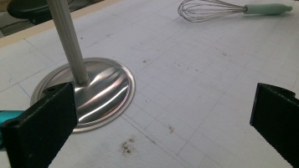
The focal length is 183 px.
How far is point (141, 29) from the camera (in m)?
0.400
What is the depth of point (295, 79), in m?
0.281
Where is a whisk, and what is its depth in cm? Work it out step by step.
Pixel: (227, 8)
Opposite edges: (177, 9), (291, 9)
Apparent size = 291 - 177 = 114 px
Real size: about 27.6 cm
Distance from the camera = focal length * real size / apparent size = 183 * 27.6 / 114 = 44.3 cm
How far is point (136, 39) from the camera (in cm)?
37.0
